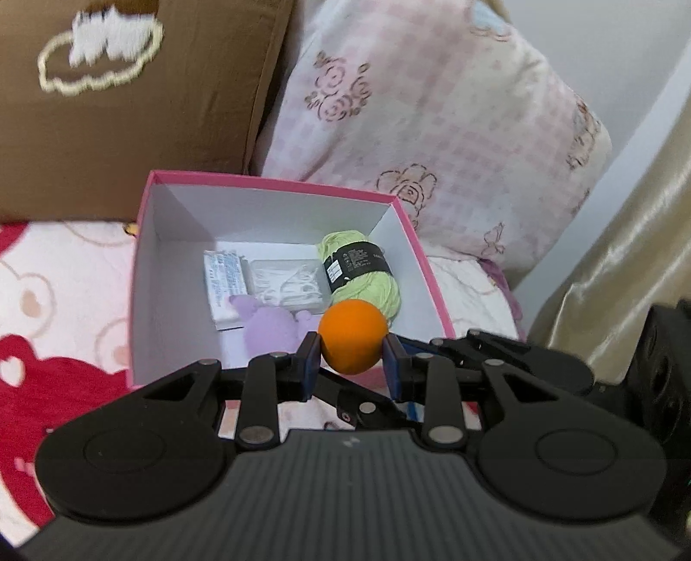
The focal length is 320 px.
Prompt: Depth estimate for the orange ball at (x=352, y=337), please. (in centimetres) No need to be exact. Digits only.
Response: 15

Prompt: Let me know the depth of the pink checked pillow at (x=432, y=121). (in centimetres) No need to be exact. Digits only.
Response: 37

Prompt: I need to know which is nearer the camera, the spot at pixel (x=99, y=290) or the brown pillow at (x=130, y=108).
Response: brown pillow at (x=130, y=108)

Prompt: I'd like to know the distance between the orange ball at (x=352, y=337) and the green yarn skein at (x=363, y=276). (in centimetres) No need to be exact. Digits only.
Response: 20

